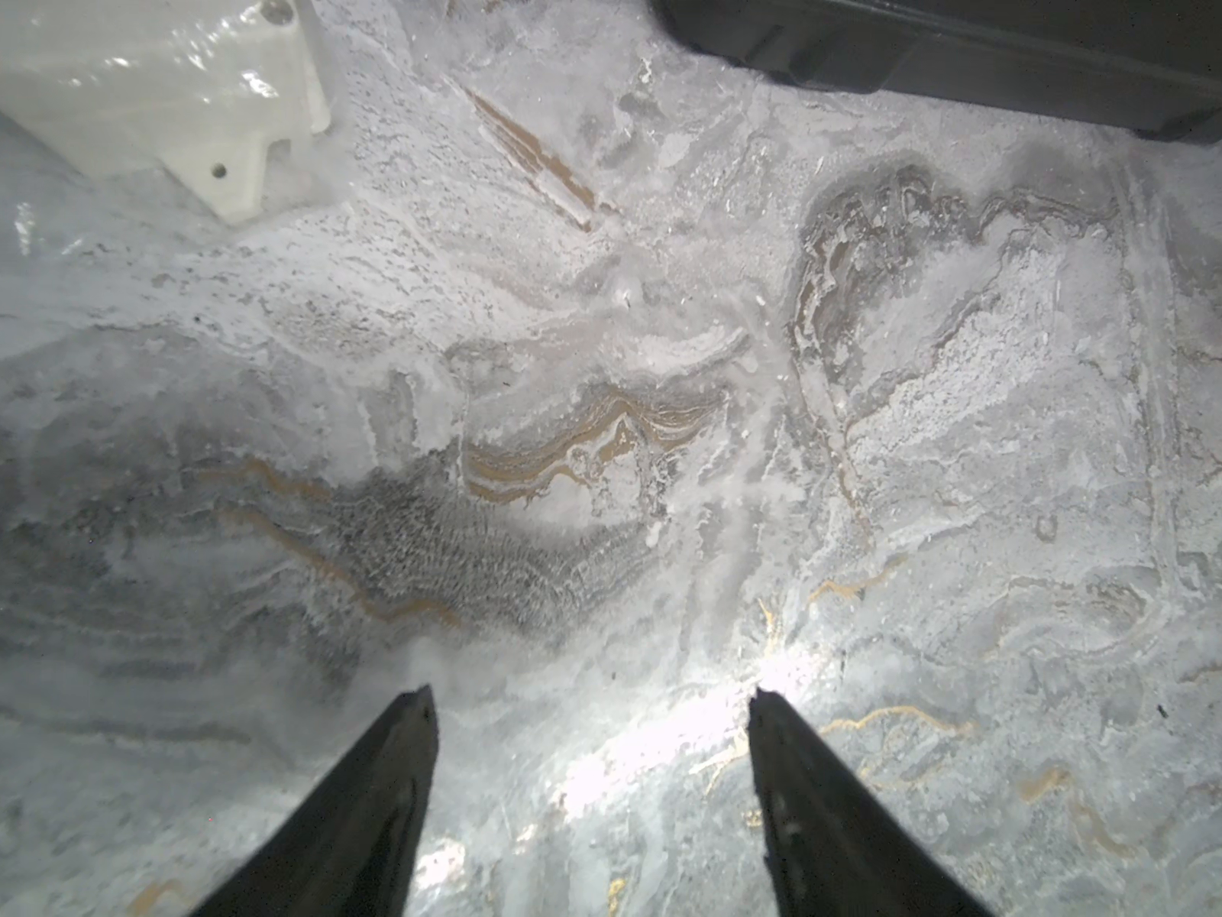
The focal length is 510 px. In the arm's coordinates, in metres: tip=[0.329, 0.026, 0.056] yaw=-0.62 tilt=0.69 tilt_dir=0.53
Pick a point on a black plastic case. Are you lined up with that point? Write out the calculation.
Black plastic case: pixel (1196, 71)
Where the gripper would land if it went straight down: (537, 658)
Offset right in the picture ~ 0.254 m
Offset up in the picture ~ 0.200 m
Picture right, in the arm's axes = (cos(yaw), sin(yaw)) = (cos(-0.62), sin(-0.62)) = (0.814, -0.581)
Picture up, in the arm's axes = (-sin(yaw), cos(yaw)) = (0.581, 0.814)
Move = offset right * picture right + offset up * picture up = 0.254 * (0.814, -0.581) + 0.200 * (0.581, 0.814) = (0.323, 0.015) m
Goal = tip + move = (0.329, 0.026) + (0.323, 0.015) = (0.652, 0.041) m
Distance to move = sqrt(0.323**2 + 0.015**2) = 0.323 m
Lined up (within 0.02 m)? 0.323 >= 0.02, so no
